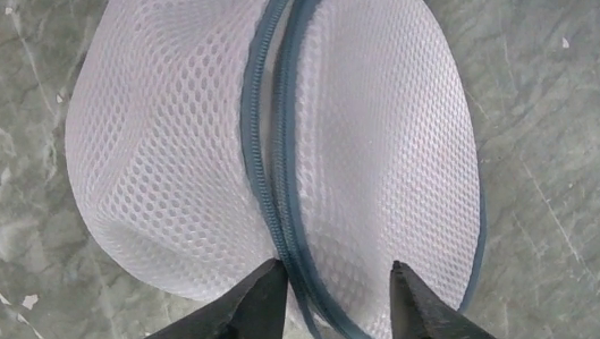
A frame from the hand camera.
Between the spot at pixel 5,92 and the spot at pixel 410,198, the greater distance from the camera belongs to the spot at pixel 5,92.
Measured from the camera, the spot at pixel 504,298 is 303 millimetres away.
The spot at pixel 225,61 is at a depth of 148 millimetres.
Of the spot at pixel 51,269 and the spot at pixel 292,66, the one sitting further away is the spot at pixel 51,269.
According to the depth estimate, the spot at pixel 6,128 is 253 millimetres from the camera.
